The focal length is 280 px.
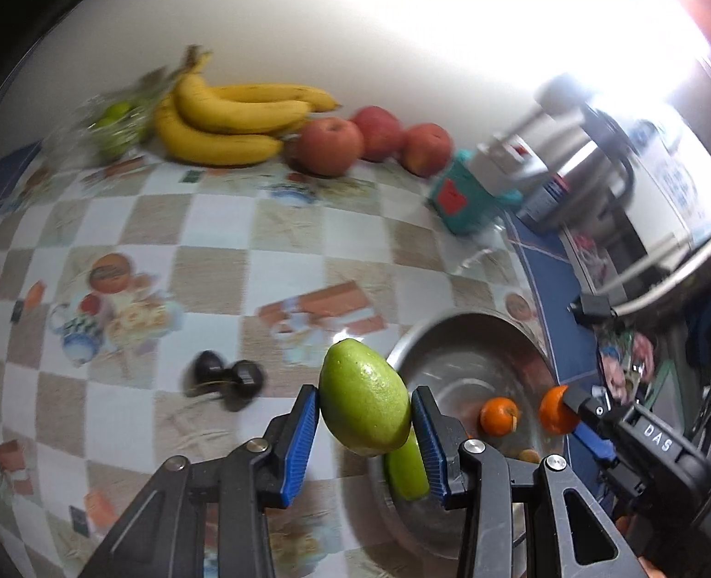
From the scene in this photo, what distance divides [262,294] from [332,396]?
13.5 cm

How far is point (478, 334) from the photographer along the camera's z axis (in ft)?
0.821

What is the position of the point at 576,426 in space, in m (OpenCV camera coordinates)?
(0.169, 0.100, 0.147)

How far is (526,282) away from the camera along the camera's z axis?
1.134ft

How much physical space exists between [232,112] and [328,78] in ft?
0.530

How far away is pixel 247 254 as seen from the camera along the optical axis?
228mm

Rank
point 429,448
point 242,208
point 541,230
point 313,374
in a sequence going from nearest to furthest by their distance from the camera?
point 429,448 → point 313,374 → point 242,208 → point 541,230

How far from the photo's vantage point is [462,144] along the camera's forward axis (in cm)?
41.4

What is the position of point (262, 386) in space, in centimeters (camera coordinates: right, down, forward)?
(-6.2, 6.3, 17.0)

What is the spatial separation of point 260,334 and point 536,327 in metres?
0.326

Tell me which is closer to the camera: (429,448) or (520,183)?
(429,448)

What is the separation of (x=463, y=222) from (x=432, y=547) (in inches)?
13.01

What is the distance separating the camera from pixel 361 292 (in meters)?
0.247

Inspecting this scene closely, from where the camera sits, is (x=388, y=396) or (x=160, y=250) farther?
(x=160, y=250)

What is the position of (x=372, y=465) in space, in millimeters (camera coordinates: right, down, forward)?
(11, 110, 152)

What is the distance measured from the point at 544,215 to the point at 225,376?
51.7cm

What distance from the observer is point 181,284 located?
7.75 inches

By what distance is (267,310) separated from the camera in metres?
0.212

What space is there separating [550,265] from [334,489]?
470 millimetres

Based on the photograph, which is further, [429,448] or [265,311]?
[265,311]

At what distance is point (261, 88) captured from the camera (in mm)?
255

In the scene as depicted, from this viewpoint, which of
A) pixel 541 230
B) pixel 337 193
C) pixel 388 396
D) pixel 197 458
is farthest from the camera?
pixel 541 230

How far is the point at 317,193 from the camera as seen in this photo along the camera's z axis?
28.6 cm
